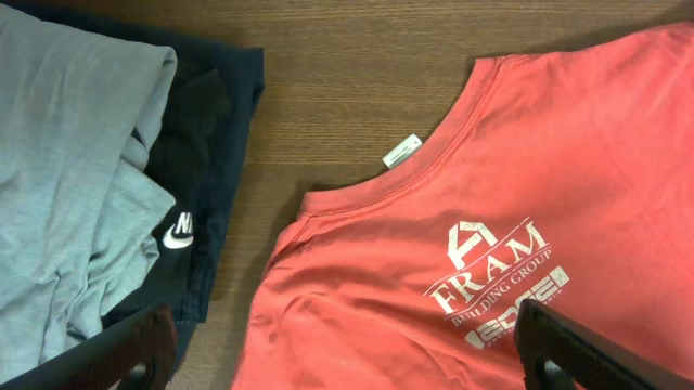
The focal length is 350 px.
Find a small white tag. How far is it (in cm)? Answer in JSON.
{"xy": [401, 151], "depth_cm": 28.4}
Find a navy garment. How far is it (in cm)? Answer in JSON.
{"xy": [211, 163], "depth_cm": 24.6}
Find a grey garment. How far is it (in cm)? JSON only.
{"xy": [75, 185], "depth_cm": 19.3}
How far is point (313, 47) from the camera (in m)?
0.29
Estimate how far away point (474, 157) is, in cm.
28.3
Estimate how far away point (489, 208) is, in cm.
28.1
